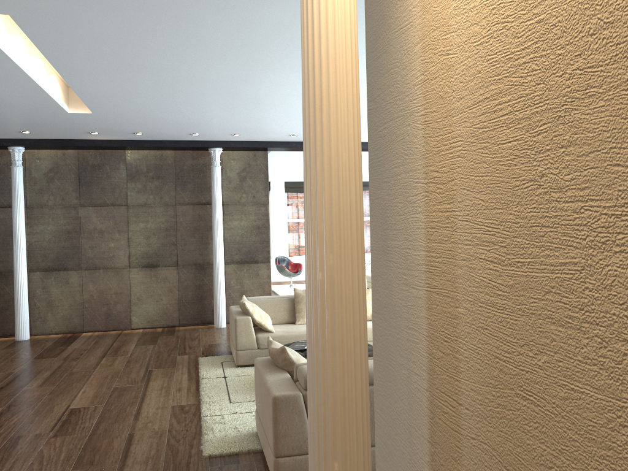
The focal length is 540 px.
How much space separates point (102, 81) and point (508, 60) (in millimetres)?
4751

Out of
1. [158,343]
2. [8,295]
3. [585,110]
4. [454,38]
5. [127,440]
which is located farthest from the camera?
[8,295]

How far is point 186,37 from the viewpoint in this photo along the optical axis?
400 cm

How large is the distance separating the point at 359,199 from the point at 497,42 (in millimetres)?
519

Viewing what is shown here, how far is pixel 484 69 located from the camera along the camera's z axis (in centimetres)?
123

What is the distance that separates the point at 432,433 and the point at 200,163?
7955 mm

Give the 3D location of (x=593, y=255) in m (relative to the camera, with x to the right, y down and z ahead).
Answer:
(0.47, 0.03, 0.91)

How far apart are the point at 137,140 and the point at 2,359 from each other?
11.8ft

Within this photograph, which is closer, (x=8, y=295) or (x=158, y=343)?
(x=158, y=343)

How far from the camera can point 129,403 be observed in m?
4.99

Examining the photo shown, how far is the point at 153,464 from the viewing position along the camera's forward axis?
367 centimetres

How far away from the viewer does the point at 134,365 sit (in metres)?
6.44

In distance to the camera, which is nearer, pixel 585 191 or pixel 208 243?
pixel 585 191

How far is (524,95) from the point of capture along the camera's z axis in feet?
3.57

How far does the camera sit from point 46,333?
8.50 meters

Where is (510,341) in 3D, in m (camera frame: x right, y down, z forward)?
(0.42, 0.23, 1.16)

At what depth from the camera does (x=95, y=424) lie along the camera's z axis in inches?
176

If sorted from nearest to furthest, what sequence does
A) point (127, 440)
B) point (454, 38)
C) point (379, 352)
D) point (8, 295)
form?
point (454, 38), point (379, 352), point (127, 440), point (8, 295)

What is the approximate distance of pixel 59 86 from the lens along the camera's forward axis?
598cm

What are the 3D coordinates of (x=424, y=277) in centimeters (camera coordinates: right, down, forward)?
(32, 12, 159)

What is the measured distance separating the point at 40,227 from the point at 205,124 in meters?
3.32

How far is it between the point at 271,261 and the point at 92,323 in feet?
25.6

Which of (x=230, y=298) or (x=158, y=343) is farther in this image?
(x=230, y=298)
